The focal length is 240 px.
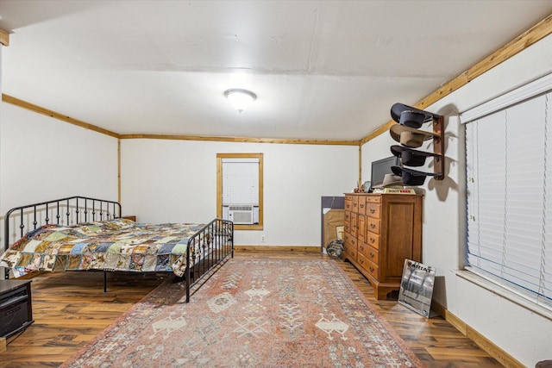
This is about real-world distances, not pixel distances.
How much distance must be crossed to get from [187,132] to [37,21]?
320 centimetres

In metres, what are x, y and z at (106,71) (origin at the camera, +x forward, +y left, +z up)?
(2.31, 1.66, 1.10)

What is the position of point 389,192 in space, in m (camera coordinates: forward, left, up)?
(2.92, -1.41, -0.11)

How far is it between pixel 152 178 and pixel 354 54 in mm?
4690

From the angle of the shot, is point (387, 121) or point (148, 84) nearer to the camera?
point (148, 84)

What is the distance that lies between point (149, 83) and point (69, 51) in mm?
681

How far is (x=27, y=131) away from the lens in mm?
3279

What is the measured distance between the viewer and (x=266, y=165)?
5.18 m

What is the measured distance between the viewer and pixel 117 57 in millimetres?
2051

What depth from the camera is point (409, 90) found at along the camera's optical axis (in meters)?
2.67

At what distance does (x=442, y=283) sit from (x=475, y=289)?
1.47 ft

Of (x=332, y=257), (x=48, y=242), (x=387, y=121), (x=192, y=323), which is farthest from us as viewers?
(x=332, y=257)

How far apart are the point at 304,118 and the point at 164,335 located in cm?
324

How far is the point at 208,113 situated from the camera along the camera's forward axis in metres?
3.57

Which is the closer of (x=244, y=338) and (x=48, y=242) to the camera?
(x=244, y=338)

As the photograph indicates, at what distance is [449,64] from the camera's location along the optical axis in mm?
2107

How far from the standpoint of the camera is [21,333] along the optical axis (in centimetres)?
214

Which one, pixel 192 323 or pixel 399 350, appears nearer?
pixel 399 350

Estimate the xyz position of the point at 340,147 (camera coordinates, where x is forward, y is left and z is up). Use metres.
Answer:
(5.23, -1.43, 0.80)

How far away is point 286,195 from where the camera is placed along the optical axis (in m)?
5.20

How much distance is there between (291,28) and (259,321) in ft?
8.39

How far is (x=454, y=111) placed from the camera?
2383 mm

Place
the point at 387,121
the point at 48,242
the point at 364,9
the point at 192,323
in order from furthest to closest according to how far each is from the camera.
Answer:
1. the point at 387,121
2. the point at 48,242
3. the point at 192,323
4. the point at 364,9
